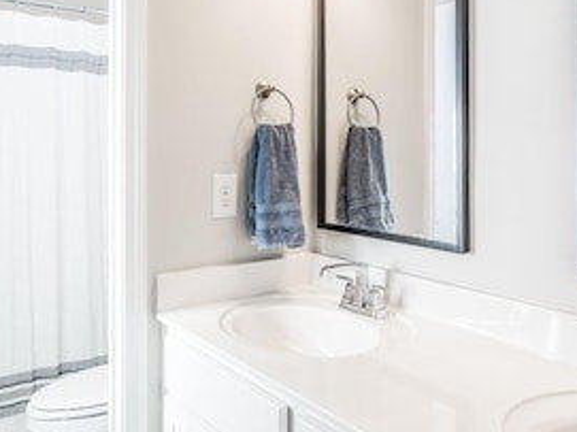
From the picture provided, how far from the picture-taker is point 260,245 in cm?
187

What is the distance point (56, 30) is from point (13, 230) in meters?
0.86

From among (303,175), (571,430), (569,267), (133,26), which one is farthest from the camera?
(303,175)

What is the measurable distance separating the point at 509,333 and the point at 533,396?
0.93 feet

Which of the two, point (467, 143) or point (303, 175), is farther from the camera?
point (303, 175)

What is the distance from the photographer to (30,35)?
8.72 ft

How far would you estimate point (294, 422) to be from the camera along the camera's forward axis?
48.9 inches

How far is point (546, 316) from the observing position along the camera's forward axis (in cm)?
133

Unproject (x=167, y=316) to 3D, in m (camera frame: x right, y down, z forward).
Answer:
(-0.32, 0.26, 1.77)

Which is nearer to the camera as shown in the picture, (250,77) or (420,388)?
(420,388)

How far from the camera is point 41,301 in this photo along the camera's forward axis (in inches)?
111

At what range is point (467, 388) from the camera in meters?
1.19

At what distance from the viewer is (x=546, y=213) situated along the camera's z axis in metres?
1.33

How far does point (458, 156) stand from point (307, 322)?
66cm

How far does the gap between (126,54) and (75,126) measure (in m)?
1.24

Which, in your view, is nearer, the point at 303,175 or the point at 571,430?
the point at 571,430

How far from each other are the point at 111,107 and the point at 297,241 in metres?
0.64

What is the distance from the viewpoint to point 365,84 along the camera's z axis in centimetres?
181

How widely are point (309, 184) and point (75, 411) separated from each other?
42.2 inches

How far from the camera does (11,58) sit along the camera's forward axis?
8.64 ft

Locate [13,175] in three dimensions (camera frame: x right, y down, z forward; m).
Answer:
(-1.11, -0.18, 2.70)

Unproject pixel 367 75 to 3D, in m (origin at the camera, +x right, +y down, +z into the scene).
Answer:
(0.24, -0.42, 1.80)

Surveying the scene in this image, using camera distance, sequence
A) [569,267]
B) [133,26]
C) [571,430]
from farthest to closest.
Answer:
[133,26] → [569,267] → [571,430]
